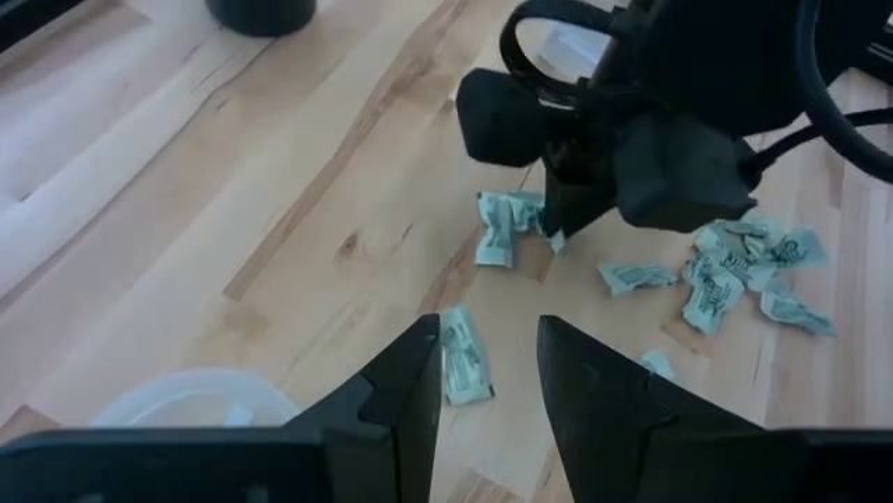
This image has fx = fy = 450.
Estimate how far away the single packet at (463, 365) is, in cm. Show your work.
Actual size ~ 6.0 cm
Edge pixels: (452, 307), (471, 403)
Apparent size = sqrt((471 - 452)**2 + (403 - 307)**2) = 98 px
Depth = focal length * actual size / apparent size = 450 * 6.0 / 98 = 27.6 cm
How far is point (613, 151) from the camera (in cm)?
22.9
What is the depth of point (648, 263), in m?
0.339
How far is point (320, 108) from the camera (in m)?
0.341
